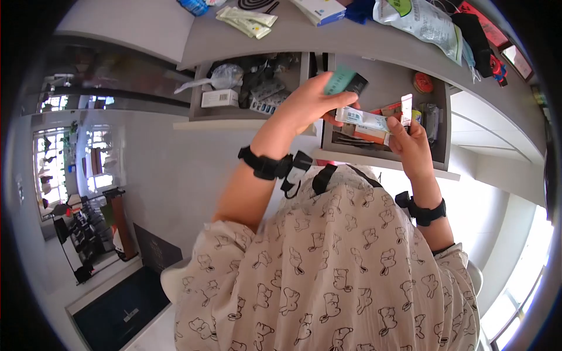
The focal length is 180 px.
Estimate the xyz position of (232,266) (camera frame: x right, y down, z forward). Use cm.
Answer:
(-6.4, 10.6, 19.9)

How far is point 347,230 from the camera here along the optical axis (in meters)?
0.23

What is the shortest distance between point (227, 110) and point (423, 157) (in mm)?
491

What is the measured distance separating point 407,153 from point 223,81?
45.7 centimetres

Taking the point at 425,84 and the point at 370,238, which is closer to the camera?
the point at 370,238

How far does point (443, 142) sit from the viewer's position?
31.0 cm

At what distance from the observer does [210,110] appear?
46.7 centimetres

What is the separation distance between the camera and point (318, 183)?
1.180ft

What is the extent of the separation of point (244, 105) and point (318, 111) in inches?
12.55

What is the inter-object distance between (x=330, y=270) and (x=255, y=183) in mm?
166

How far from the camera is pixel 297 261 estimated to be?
0.629 feet

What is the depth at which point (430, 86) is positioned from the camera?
1.062 ft

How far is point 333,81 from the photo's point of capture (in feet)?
0.78

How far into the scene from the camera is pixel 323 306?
13.6 cm

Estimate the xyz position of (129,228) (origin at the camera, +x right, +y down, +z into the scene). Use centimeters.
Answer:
(-232.0, 70.9, 186.8)

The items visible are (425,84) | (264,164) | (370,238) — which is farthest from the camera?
(425,84)

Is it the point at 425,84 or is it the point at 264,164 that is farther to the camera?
the point at 425,84

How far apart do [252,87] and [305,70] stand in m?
0.17

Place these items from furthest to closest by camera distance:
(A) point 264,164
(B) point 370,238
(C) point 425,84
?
(C) point 425,84
(A) point 264,164
(B) point 370,238

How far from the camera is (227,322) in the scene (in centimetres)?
12.1

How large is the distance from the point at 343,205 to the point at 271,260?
0.13m

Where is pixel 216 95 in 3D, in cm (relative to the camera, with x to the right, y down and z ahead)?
(-19.0, -24.1, 43.7)
